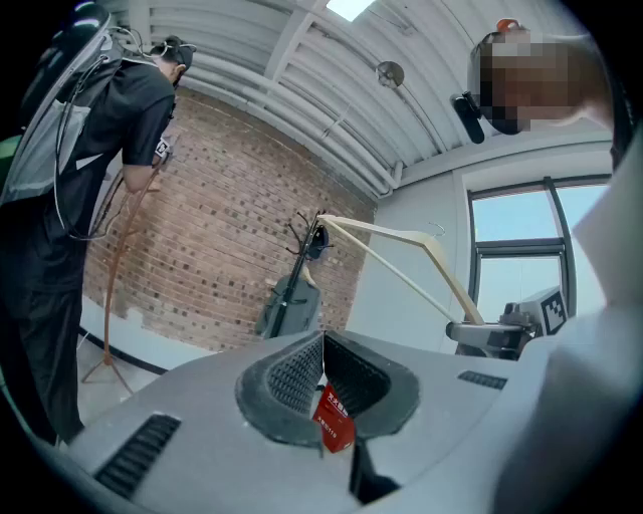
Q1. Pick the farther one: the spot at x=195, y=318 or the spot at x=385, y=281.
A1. the spot at x=385, y=281

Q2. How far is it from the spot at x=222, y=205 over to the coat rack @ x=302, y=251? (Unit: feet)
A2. approximately 2.5 ft

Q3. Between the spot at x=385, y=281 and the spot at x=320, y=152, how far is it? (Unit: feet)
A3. approximately 5.1 ft

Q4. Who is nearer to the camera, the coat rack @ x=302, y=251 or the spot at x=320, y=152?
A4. the coat rack @ x=302, y=251

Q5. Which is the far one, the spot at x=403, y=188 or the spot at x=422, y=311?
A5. the spot at x=403, y=188

